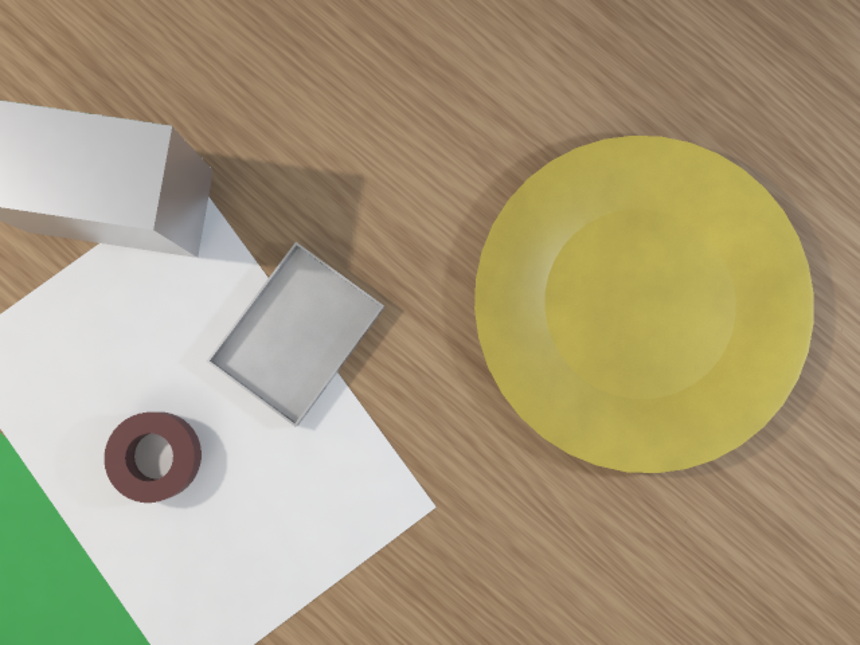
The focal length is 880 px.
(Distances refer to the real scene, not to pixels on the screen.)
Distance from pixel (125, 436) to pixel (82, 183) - 6.8 inches
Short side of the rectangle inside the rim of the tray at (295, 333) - 2.9 inches
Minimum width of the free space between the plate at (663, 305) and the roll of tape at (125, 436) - 8.1 inches
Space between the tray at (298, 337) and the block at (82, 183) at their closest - 2.0 inches
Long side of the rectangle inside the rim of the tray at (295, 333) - 3.9 inches
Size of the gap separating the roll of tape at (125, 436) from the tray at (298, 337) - 1.7 inches
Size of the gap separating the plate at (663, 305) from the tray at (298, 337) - 2.4 inches
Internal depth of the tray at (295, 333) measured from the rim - 0.4 inches
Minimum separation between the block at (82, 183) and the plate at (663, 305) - 7.7 inches
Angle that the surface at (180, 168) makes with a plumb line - 0 deg
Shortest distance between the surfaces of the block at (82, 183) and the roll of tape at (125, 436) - 4.3 inches
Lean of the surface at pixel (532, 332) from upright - 71 deg
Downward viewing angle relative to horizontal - 85 deg
